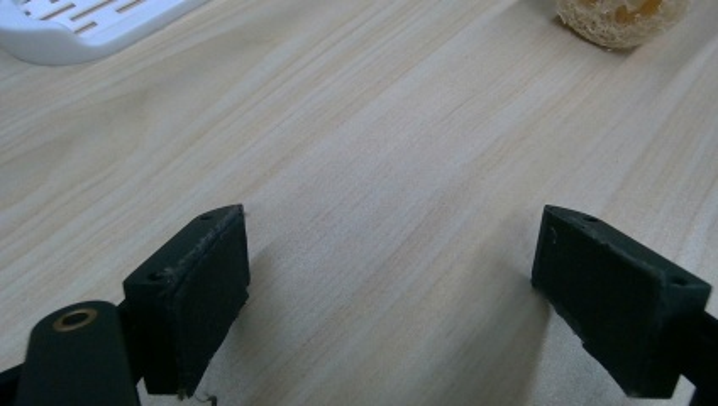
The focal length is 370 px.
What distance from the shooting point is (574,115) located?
0.436ft

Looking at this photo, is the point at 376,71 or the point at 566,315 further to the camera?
the point at 376,71

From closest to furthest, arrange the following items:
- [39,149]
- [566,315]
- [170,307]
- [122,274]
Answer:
[170,307] < [566,315] < [122,274] < [39,149]

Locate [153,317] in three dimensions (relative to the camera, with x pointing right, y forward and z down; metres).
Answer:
(-0.034, 0.061, 0.019)

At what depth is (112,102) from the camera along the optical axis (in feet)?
0.443

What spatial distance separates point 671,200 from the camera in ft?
0.383

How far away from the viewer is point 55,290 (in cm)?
10.3

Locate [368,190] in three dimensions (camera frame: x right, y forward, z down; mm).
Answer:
(3, 118, -4)

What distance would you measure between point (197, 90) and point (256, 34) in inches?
1.43

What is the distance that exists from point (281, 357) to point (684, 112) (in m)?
0.163

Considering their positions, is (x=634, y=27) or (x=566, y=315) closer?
(x=566, y=315)

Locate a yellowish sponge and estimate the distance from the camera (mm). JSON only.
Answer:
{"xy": [622, 19], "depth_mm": 136}

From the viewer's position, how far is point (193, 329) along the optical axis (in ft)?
0.218

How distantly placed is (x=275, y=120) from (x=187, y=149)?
0.103 feet

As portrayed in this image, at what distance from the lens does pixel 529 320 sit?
0.100m

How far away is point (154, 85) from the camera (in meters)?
0.139

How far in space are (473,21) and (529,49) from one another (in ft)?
0.089

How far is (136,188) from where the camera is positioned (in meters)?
0.118
